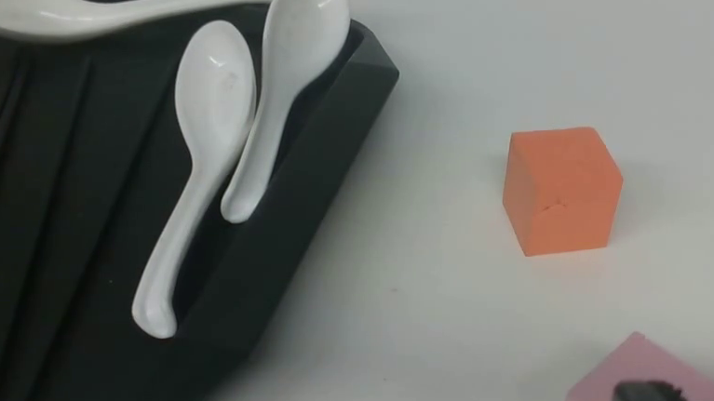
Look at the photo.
Input: Identify the one closer to the camera: the surface at (436, 78) or the tray at (289, 198).
A: the tray at (289, 198) B: the surface at (436, 78)
Output: A
Input: How far away from the viewer does the surface at (666, 207) sit?
A: 49cm B: 35cm
Output: B
Input: how much further is the surface at (292, 12) than the surface at (271, 357) from the cam
A: 10cm B: 7cm
Output: A
Input: How far from the camera would you say the surface at (612, 259) is?
A: 68cm B: 23cm C: 47cm D: 33cm
Output: D
Input: need distance the surface at (38, 329) to the tray at (289, 198)
A: 5cm B: 1cm C: 2cm D: 10cm
Output: D
Input: How far is the surface at (552, 250) from me, looking through this camera?
A: 33cm B: 19cm
Output: A
Input: Between the surface at (436, 78) and the surface at (552, 250), how far is it?
A: 24cm B: 14cm C: 9cm D: 41cm
Output: B
Input: Range to the surface at (38, 329)?
A: 31cm B: 16cm
Output: A
